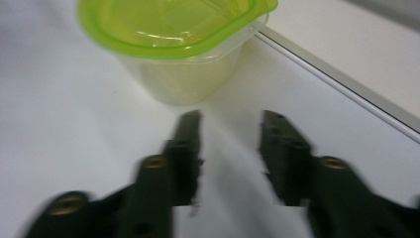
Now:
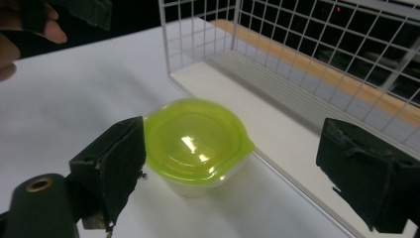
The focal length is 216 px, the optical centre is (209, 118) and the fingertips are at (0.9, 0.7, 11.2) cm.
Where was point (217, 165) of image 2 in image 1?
[206, 34]
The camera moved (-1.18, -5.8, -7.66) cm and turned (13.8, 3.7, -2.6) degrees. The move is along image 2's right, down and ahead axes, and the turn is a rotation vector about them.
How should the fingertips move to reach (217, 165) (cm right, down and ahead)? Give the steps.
Same point in image 1: (206, 34)
Lens distortion: small
Without the rotation = (206, 34) rotated by (-13.8, -3.7, 2.6) degrees = (195, 89)
Shift in y = 89 - 165 = -76 px
Pixels from centre = 89 - 118 = -29 px
Depth = (focal length * move down - pixels from centre * move ahead) / shift = (216 * (-5.8) - (-29) * (-7.66)) / (-76) = (-1252.8 - 222.14) / (-76) = -1474.94 / (-76) = 19.4 cm
Right of the camera = (x - centre x) * depth / focal length = (217 - 209) * 19.4 / 216 = 0.7 cm
Down from the camera = (y - centre y) * depth / focal length = (165 - 118) * 19.4 / 216 = 4.2 cm
From the fingertips = (right, down, depth) - fingertips = (0.7, 4.2, 19.4) - (0.9, 0.7, 11.2) = (-0.2, 3.5, 8.2) cm
If I closed now, would that point be between the fingertips? no
